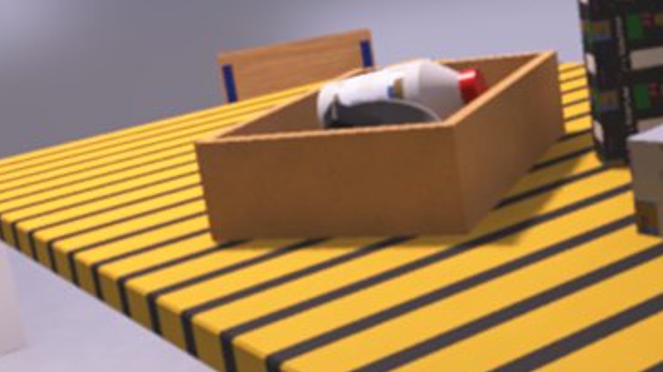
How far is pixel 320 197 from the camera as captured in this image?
0.736m

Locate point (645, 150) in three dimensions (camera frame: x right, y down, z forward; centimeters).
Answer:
(18.6, -2.1, 62.0)

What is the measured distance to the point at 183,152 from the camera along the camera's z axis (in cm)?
116.1

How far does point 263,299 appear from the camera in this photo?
0.636 metres

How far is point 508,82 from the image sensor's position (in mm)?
807

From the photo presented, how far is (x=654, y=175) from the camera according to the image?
0.620 meters

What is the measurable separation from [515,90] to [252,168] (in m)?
0.219

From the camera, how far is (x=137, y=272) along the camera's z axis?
73.5 cm

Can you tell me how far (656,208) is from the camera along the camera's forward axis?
0.626m

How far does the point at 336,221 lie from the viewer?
0.736 meters

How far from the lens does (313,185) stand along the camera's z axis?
28.96 inches

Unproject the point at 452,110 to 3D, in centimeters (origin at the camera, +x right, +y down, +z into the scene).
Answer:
(9.7, -6.1, 84.2)

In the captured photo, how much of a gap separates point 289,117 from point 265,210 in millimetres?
145

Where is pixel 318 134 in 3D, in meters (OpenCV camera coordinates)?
(-0.009, -0.036, 0.724)
